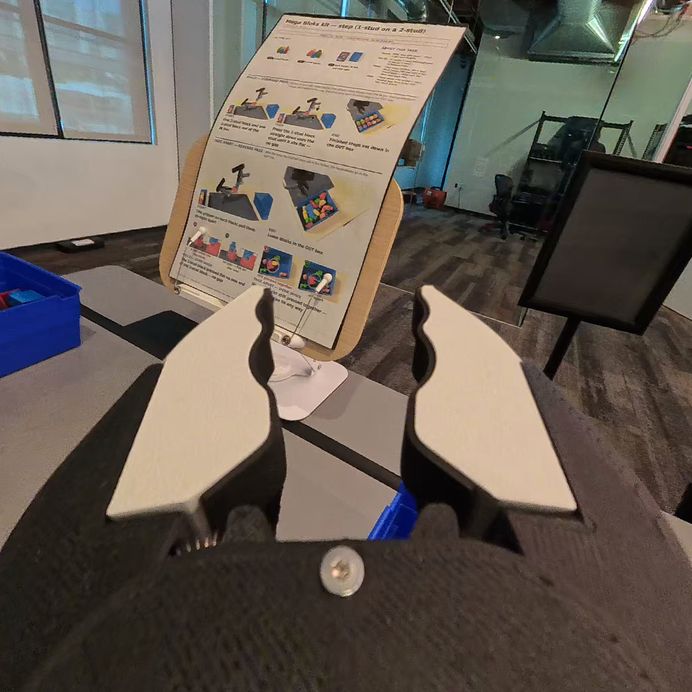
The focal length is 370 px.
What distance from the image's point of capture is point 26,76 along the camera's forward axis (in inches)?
87.76

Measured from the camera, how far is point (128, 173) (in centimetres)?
295.6

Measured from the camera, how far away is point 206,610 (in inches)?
1.98

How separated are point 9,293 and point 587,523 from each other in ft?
2.647

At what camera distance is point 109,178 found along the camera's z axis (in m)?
2.847

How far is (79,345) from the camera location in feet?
1.981

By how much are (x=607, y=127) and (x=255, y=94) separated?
226.89 inches

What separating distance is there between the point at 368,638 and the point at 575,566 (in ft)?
0.105

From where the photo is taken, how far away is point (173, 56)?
9.345 feet

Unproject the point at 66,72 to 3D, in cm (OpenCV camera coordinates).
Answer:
(-192.0, -190.8, 238.4)

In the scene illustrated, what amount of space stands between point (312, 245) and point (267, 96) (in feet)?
0.747

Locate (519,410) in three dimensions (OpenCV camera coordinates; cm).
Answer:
(3.7, 1.2, 8.1)

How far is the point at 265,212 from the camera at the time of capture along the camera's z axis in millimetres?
467

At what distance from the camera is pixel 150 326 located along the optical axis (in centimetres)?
68.2

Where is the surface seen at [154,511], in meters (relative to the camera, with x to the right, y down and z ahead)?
(-0.031, 0.026, 0.064)

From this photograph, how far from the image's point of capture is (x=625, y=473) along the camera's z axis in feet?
0.228

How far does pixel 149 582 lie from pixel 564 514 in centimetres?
6.2

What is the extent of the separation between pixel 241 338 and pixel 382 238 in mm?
339
